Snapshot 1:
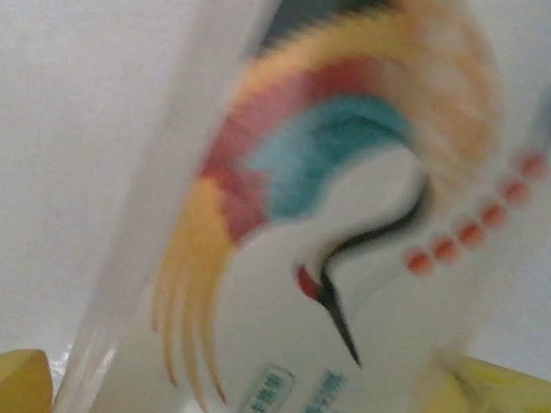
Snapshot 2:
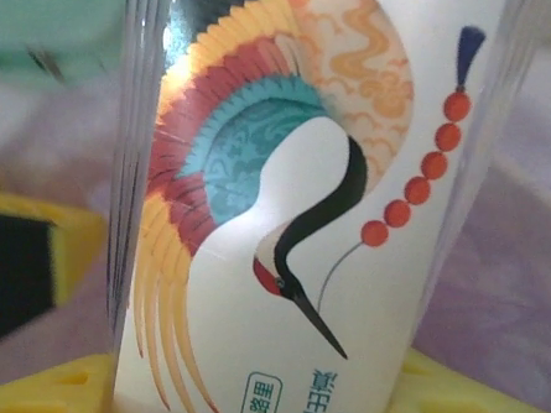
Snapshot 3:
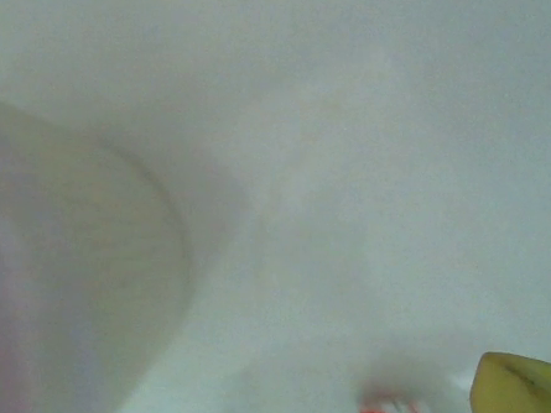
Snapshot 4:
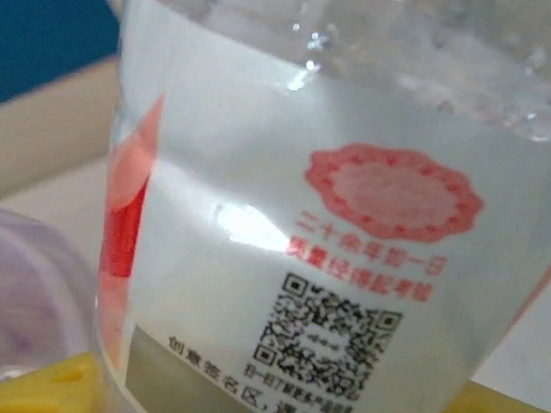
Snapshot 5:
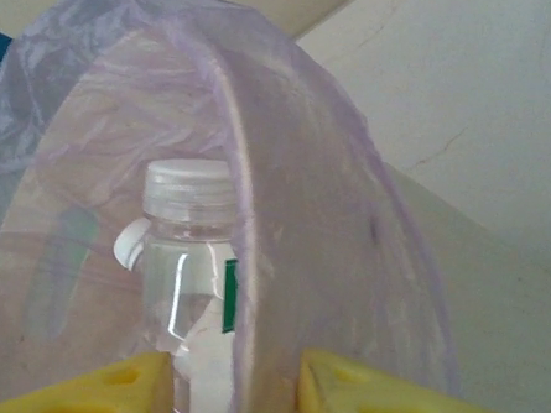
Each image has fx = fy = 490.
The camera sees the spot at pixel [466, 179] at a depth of 0.40 m.
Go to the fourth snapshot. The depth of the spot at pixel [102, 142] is 0.68 m.
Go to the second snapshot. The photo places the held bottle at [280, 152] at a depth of 0.06 m.
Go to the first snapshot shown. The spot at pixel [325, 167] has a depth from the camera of 0.07 m.
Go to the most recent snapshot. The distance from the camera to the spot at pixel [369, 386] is 0.08 m.
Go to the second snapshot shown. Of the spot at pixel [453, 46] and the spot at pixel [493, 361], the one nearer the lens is the spot at pixel [453, 46].
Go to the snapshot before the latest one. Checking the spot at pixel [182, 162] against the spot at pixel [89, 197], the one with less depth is the spot at pixel [182, 162].
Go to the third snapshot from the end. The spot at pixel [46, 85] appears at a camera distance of 0.40 m.
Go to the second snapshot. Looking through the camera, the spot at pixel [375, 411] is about 0.07 m away.
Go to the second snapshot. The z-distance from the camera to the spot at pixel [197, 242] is 0.07 m.
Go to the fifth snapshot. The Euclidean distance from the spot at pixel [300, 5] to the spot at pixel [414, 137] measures 0.27 m.
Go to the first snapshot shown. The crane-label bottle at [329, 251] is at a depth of 0.07 m.
